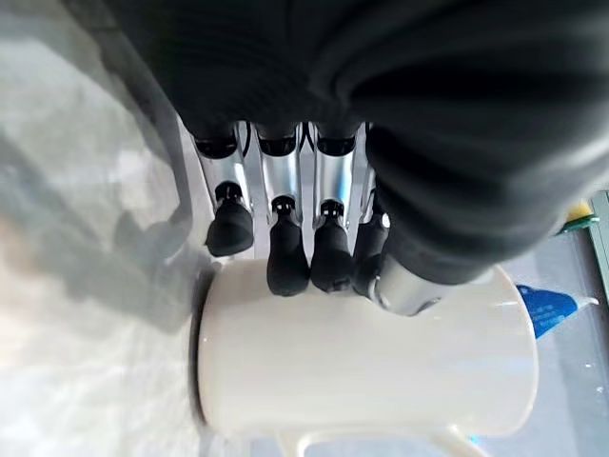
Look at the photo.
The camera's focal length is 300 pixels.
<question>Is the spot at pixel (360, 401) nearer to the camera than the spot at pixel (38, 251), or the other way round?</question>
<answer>spot at pixel (38, 251)</answer>
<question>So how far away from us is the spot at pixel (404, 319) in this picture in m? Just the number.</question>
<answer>0.147</answer>
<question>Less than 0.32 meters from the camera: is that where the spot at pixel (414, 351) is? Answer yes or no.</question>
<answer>yes</answer>
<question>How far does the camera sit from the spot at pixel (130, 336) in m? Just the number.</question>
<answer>0.096</answer>
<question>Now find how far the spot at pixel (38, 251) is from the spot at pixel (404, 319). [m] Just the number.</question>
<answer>0.138</answer>
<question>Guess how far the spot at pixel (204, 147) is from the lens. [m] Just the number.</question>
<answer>0.121</answer>
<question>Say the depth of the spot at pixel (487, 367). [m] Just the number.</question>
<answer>0.137</answer>
